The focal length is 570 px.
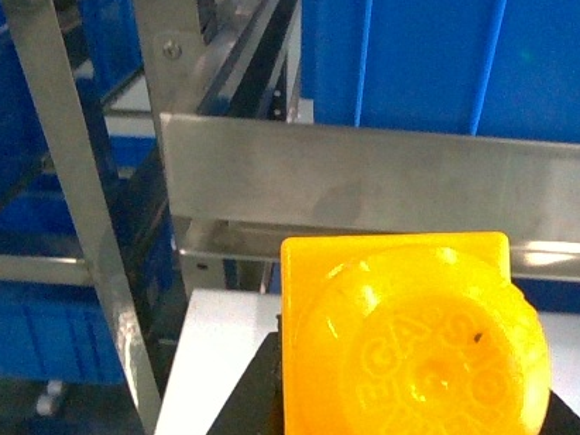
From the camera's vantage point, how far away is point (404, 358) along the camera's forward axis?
0.064 metres

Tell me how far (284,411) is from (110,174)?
477 mm

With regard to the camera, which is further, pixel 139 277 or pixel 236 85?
pixel 139 277

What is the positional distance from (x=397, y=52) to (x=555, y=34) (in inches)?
3.19

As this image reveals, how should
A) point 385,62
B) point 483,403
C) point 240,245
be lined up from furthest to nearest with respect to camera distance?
1. point 240,245
2. point 385,62
3. point 483,403

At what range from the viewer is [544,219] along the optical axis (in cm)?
34.0

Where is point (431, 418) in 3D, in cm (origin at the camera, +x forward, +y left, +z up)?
(6.4, -1.6, -2.3)

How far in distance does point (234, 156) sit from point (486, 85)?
14.7 cm

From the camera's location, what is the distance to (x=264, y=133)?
32.8 centimetres

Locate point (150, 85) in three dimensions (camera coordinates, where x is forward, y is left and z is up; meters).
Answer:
(0.446, 0.106, 0.101)

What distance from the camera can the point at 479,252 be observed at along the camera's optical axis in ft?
0.239

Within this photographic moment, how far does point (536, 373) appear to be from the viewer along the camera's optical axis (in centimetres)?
6.5

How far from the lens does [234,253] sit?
389 millimetres

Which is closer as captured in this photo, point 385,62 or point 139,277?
point 385,62

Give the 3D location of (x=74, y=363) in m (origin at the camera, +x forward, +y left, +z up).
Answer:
(0.900, 0.333, -0.227)

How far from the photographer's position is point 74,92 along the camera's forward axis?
446 millimetres

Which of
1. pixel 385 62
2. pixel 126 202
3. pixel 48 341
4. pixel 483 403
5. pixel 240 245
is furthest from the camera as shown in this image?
pixel 48 341

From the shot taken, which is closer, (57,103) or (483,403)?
(483,403)

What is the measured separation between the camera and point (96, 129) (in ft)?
1.596

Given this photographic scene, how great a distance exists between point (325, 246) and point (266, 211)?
279 mm

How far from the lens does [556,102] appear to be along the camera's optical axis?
12.01 inches
